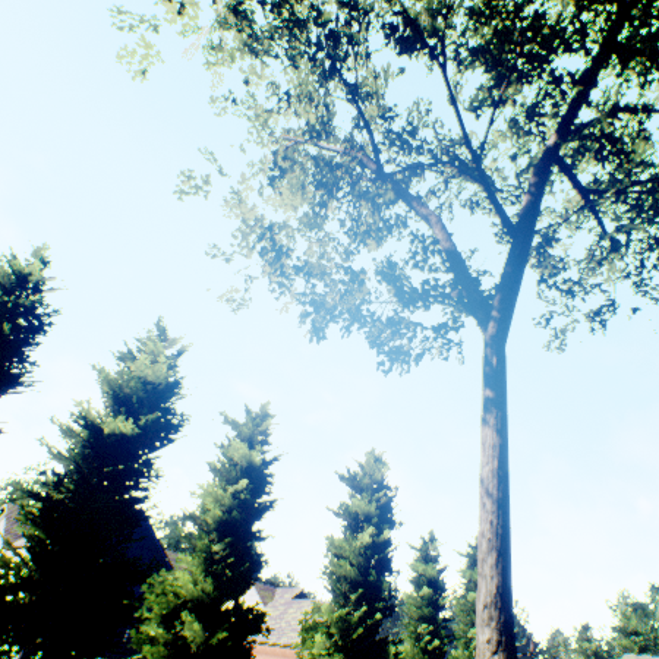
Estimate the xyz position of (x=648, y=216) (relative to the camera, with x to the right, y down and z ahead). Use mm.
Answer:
(11094, -3877, 15986)

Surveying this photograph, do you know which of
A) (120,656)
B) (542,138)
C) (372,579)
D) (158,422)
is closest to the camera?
(542,138)

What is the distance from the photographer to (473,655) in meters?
31.7

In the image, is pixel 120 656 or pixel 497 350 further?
pixel 120 656

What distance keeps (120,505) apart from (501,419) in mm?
12385

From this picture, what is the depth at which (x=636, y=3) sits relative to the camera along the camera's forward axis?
10.5 meters

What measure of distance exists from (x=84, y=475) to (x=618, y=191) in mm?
18028

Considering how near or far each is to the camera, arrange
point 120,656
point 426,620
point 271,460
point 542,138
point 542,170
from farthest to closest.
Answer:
1. point 120,656
2. point 426,620
3. point 271,460
4. point 542,138
5. point 542,170

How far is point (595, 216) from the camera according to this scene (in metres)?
13.3

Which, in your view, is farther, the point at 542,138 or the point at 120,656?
the point at 120,656

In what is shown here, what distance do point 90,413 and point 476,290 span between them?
13.2m

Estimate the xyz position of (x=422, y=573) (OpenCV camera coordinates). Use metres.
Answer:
(6.25, 16.34, 30.15)

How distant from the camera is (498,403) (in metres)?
8.86

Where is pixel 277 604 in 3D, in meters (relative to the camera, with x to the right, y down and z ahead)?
(-5.46, 29.59, 49.05)

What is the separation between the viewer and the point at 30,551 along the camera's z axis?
47.7 feet

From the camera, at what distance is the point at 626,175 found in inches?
563

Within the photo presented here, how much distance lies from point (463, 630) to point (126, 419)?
30403mm

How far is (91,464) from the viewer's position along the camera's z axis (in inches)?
585

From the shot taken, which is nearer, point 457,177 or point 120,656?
point 457,177

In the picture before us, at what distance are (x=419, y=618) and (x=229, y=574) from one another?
17.0 meters

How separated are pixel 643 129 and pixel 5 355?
1889 centimetres

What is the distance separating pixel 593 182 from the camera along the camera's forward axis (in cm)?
1368

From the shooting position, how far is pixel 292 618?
44.7 metres
